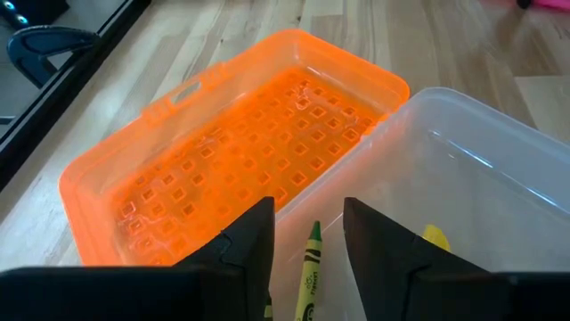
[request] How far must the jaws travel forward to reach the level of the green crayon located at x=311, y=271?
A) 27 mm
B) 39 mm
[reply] A) 27 mm
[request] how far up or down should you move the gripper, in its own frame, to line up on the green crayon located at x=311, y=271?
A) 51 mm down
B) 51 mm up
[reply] A) 51 mm down
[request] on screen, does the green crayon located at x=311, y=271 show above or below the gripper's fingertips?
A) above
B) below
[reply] B) below
